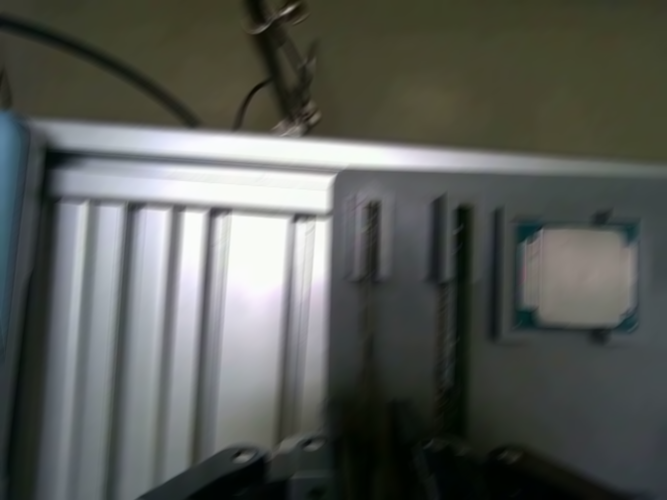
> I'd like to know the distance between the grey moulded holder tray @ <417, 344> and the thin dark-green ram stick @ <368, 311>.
0.027 meters
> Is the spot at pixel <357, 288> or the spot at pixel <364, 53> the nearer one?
the spot at pixel <357, 288>
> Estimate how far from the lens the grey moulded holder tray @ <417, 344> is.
0.183 meters
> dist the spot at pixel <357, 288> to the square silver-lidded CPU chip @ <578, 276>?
0.094 meters
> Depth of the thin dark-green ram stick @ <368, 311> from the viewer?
0.182 meters
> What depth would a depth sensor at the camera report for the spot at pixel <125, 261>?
0.190 meters
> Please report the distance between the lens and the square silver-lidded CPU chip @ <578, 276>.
0.172 meters
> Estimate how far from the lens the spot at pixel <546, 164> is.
0.190 meters
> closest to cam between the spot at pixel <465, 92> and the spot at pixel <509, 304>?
the spot at pixel <509, 304>
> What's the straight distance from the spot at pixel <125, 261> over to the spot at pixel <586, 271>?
0.205 meters
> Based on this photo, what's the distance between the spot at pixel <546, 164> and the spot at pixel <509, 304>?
0.070 meters
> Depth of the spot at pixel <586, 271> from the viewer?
0.173 meters
